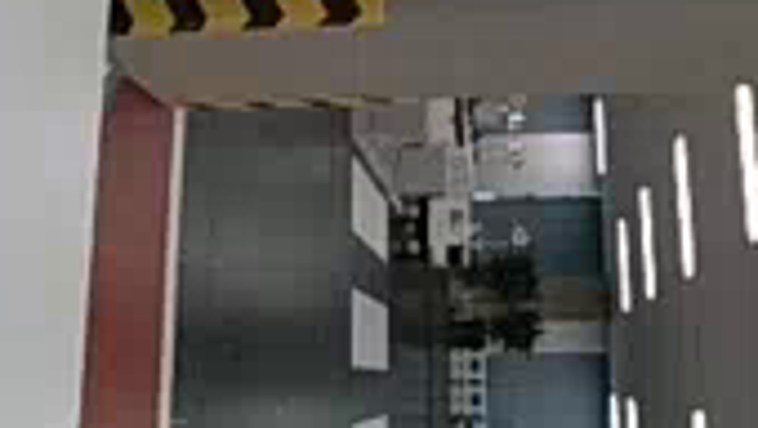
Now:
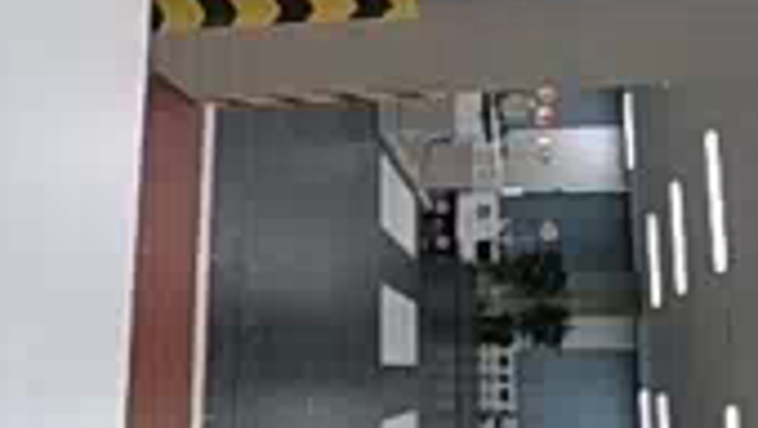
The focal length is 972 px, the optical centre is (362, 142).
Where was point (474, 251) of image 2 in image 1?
[445, 256]
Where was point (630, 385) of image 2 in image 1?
[600, 389]
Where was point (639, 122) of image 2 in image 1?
[610, 128]
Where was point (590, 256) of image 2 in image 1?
[561, 261]
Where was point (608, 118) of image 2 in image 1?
[579, 123]
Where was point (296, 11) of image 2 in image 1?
[266, 16]
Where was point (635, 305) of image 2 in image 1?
[605, 309]
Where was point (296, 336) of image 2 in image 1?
[266, 341]
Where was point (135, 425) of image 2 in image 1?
out of view
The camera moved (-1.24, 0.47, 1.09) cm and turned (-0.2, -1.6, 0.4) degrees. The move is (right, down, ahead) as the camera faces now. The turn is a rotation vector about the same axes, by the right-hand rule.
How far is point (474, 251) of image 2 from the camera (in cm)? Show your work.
Same point in image 1: (445, 256)
Lens distortion: small
Corrected for the turn = (445, 256) rotated by (0.2, 1.6, -0.4) degrees = (473, 252)
Disparity in x = 473 - 474 = -1 px, too small to triangulate
Estimated depth ≈ 1025.2 cm
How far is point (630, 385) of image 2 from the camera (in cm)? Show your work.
Same point in image 1: (600, 389)
Lens distortion: small
Corrected for the turn = (600, 389) rotated by (0.2, 1.6, -0.4) degrees = (630, 385)
Disparity in x = 630 - 630 = 0 px, too small to triangulate
Estimated depth ≈ 1220.8 cm
